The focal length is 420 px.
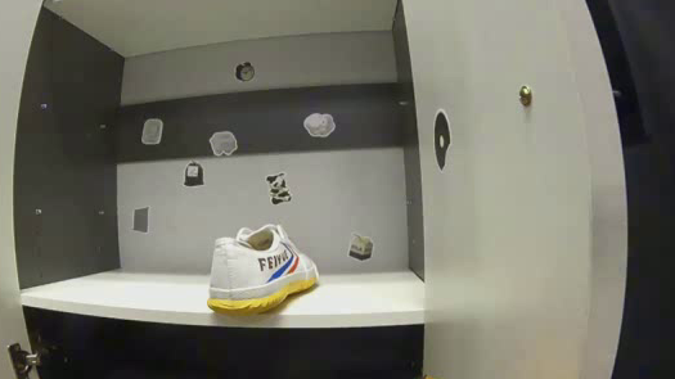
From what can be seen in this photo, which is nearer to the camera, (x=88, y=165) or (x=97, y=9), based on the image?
(x=97, y=9)

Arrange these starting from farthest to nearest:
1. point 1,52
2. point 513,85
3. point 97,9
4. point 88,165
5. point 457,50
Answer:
point 88,165, point 97,9, point 1,52, point 457,50, point 513,85

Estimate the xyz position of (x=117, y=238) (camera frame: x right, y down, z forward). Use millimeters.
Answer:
(-383, 97, 639)

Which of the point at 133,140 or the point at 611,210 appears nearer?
the point at 611,210

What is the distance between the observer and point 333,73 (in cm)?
65.2

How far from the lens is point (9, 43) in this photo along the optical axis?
353 millimetres

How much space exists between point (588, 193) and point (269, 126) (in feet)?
1.921

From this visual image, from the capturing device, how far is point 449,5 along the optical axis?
22.6cm

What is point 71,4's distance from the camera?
442 millimetres

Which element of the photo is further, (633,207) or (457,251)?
(633,207)

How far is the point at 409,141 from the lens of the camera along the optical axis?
0.562m

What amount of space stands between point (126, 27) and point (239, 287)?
0.516 m

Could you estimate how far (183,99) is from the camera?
657mm

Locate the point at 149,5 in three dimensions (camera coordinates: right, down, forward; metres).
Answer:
(-0.270, -0.309, 0.499)

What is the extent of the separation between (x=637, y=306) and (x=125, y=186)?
1064 millimetres

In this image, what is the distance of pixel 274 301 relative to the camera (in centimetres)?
35.8

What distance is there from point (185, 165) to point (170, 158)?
0.106 ft

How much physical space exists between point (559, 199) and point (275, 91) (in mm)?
588

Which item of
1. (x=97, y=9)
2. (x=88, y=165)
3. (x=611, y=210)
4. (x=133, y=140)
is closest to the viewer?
(x=611, y=210)

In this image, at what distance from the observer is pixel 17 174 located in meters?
0.395

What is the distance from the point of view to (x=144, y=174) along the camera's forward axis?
648 mm

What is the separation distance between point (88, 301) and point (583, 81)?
1.557 feet

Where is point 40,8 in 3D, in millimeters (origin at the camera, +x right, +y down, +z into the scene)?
(-404, -290, 401)
